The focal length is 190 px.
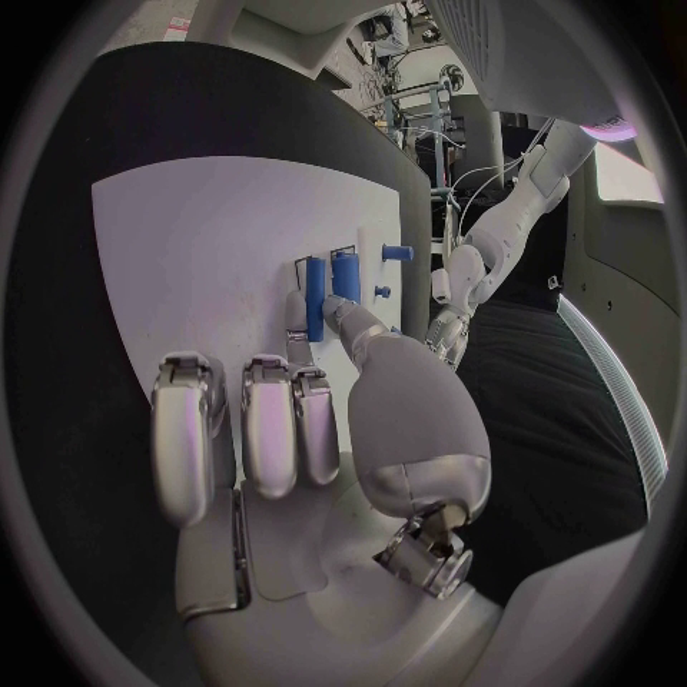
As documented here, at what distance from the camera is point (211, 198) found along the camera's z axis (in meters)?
0.088

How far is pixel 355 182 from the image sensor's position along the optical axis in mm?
203

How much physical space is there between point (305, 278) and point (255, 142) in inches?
3.74

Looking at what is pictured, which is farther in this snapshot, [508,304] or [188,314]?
[508,304]

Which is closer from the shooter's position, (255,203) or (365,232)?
(255,203)

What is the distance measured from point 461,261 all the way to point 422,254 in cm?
20.2

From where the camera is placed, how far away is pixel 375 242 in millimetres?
248

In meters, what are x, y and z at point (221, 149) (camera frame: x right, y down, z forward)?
(-0.075, -0.099, 0.086)

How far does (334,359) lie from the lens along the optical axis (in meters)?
0.212

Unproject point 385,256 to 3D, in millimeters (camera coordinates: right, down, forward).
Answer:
(68, -100, 263)

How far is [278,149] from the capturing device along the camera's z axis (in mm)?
119

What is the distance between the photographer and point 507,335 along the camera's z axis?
1.534 metres

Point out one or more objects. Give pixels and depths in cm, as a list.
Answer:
- block [345,274]: 16.1 cm

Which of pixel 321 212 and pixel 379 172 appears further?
pixel 379 172

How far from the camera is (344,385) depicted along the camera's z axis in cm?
23.3

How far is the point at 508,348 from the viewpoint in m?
1.381

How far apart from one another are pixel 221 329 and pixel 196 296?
2.3 centimetres

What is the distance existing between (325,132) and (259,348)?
18.5 centimetres
